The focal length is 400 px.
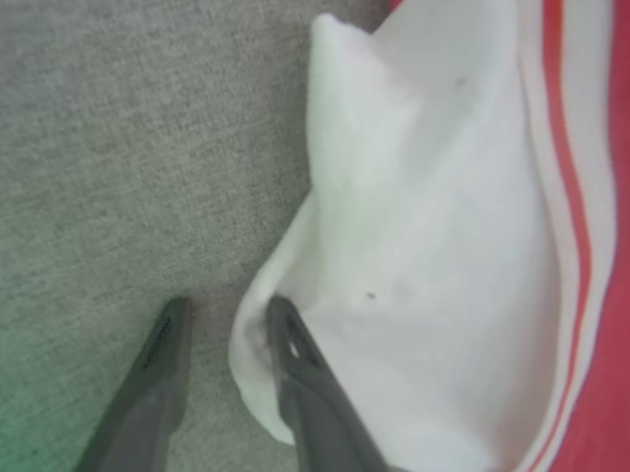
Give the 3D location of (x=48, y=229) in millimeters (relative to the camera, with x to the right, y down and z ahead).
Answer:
(-50, -1, 69)

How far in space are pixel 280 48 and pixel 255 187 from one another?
32mm

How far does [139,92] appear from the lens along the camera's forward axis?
0.075 metres

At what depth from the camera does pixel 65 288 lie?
0.071 m

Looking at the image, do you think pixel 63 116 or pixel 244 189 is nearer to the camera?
pixel 63 116

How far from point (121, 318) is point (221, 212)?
0.031 metres

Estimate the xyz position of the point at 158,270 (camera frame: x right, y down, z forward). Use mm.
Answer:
(-33, 7, 81)

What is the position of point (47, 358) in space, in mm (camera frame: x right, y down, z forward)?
(-53, 25, 71)

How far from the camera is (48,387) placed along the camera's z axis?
72mm

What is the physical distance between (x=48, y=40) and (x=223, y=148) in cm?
3.9

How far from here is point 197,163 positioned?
83 mm

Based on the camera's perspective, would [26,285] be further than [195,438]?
No

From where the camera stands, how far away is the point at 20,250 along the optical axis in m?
0.066

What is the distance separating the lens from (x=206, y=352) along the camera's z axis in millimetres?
89

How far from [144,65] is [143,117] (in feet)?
0.034

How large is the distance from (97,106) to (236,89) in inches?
1.16

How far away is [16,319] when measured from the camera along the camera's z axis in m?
0.067

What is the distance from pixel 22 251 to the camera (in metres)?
0.066

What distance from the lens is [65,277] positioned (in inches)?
2.80

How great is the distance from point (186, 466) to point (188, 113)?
0.082m
